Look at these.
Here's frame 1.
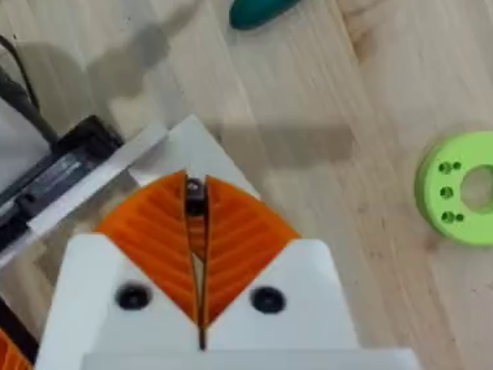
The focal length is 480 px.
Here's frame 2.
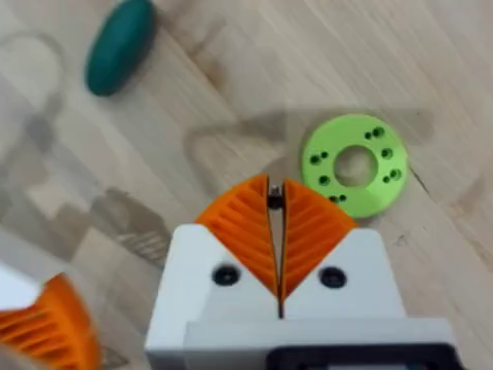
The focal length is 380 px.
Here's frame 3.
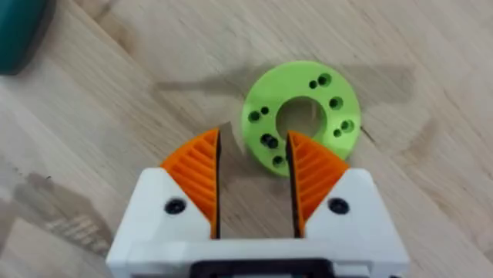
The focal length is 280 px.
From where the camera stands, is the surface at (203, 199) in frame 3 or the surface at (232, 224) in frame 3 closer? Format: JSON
{"answer": "surface at (203, 199) in frame 3"}
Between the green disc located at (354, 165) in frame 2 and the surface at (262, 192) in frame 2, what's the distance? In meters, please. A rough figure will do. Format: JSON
{"answer_m": 0.19}
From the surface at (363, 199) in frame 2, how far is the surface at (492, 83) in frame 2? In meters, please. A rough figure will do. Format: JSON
{"answer_m": 0.15}
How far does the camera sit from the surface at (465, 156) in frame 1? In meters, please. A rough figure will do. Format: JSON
{"answer_m": 0.39}
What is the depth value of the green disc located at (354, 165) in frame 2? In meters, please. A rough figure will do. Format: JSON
{"answer_m": 0.33}
